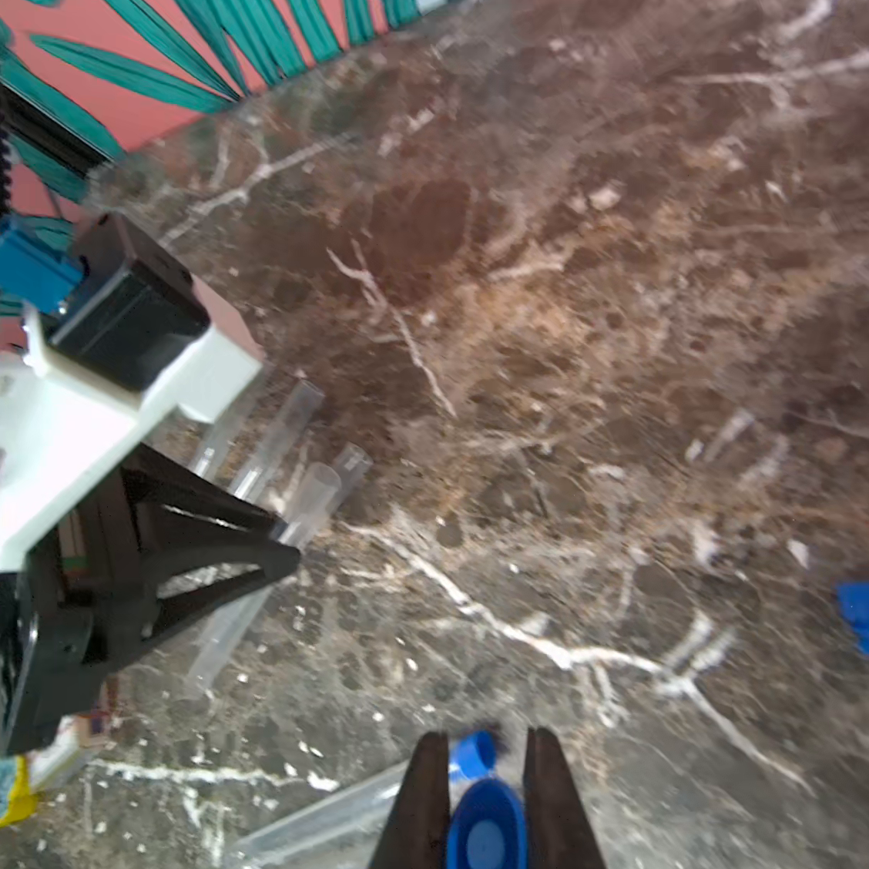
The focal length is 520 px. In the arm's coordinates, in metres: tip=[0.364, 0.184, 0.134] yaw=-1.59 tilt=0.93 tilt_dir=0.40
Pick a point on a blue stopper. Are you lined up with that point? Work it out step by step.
Blue stopper: at (485, 847)
Going straight down, the gripper lands at: (634, 712)
Gap right in the image: about 0.009 m, ignoring height (the point only appears left of the landing spot because of the viewpoint)
Gap up in the image: about -0.008 m
Image right, in the arm's axes = (cos(yaw), sin(yaw)) = (cos(-1.59), sin(-1.59)) = (-0.019, -1.000)
Image up, in the arm's axes = (-sin(yaw), cos(yaw)) = (1.000, -0.019)
Move = gap right * image right + gap up * image up = 0.009 * (-0.019, -1.000) + (-0.008) * (1.000, -0.019) = (-0.008, -0.009) m
New position = tip + move = (0.364, 0.184) + (-0.008, -0.009) = (0.356, 0.175) m
Distance to move = sqrt((-0.008)^2 + (-0.009)^2) = 0.012 m
Lined up (within 0.02 m)? 0.012 < 0.02, so yes
